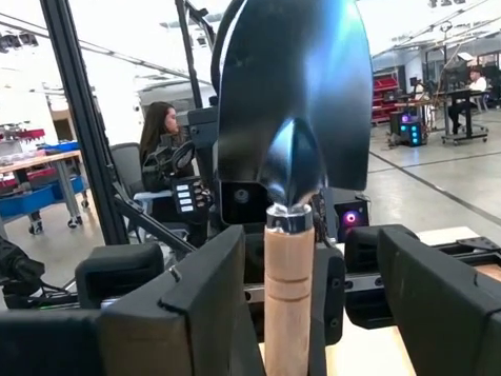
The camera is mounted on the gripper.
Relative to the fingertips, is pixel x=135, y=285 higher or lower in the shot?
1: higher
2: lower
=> 2: lower
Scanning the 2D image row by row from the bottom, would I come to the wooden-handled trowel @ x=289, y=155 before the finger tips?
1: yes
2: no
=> 2: no
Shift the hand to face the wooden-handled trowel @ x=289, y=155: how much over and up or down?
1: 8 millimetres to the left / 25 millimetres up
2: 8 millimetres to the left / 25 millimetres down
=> 1: 8 millimetres to the left / 25 millimetres up
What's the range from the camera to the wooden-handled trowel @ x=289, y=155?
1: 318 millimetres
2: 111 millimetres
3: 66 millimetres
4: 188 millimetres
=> 2: 111 millimetres
